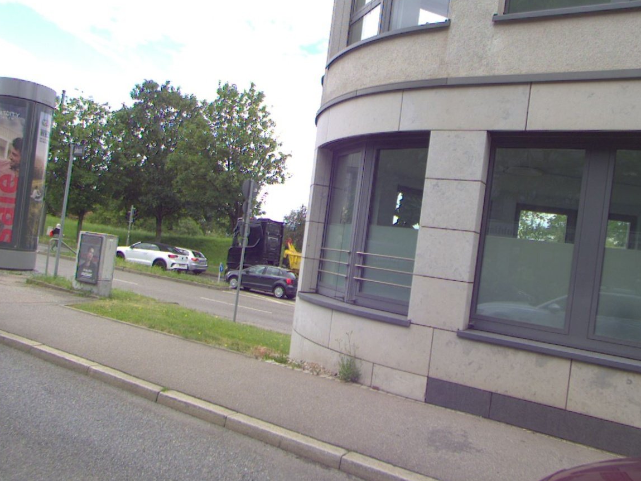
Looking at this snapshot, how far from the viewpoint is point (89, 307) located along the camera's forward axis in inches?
371

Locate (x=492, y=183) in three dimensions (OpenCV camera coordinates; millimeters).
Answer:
(1792, -565, 5707)

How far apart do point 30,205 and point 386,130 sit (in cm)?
1208

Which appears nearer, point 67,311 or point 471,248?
point 471,248

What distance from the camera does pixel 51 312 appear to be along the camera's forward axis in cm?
846

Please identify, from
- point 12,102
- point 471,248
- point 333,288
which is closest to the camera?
point 471,248

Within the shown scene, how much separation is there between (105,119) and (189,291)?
74.6ft

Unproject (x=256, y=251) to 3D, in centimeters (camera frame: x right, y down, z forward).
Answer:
(-345, 57, 3020)

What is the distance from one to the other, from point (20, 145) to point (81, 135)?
24.0 meters

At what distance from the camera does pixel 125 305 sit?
32.9 ft

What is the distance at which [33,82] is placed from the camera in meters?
14.6

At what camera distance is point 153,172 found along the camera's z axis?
40862 mm

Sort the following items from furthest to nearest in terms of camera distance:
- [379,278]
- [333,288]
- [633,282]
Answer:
[333,288] → [379,278] → [633,282]

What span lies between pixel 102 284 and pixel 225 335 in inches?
115

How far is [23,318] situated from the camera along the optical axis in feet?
25.4

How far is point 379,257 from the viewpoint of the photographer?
6.52 metres

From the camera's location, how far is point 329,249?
24.7 feet

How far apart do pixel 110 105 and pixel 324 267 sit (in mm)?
36361

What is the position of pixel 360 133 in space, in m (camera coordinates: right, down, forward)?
(0.48, -1.22, 6.60)

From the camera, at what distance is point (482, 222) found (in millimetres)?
5666

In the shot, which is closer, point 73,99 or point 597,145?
point 597,145

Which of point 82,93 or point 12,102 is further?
point 82,93

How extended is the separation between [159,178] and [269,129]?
10383mm
